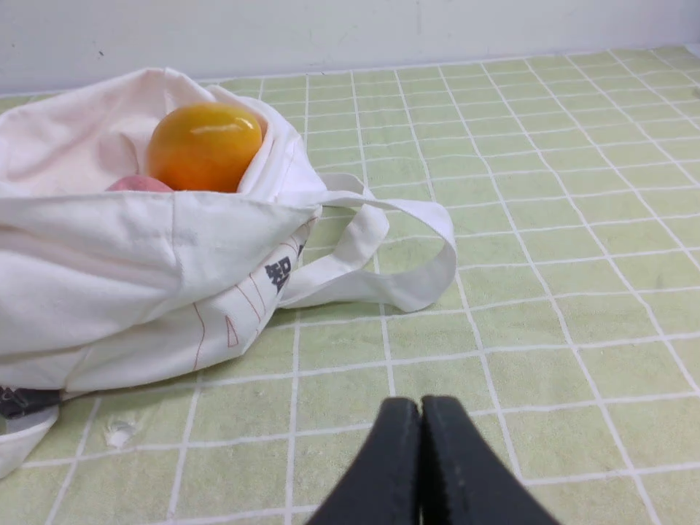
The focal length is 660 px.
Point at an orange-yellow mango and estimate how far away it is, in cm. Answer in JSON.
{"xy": [204, 146], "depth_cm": 36.0}
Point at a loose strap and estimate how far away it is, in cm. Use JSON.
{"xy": [385, 256], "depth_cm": 42.0}
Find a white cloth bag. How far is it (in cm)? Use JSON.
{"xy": [99, 284], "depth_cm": 27.8}
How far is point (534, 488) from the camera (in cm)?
27.7
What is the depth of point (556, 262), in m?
0.41
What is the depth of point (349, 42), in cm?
73.5
